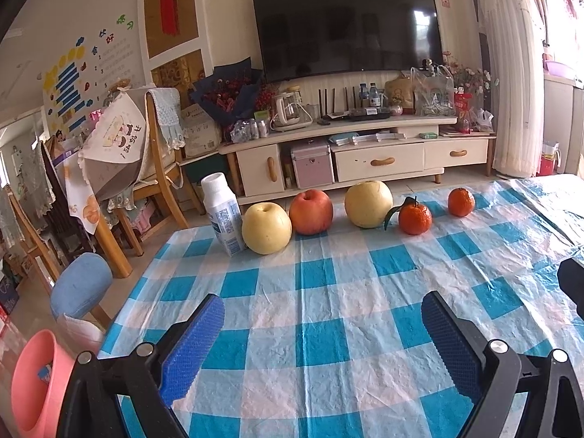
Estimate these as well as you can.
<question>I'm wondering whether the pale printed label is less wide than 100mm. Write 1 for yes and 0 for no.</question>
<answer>1</answer>
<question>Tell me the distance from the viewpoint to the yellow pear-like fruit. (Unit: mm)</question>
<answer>It's about 362mm away.</answer>
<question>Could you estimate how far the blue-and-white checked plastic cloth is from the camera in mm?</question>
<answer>Maybe 327mm.</answer>
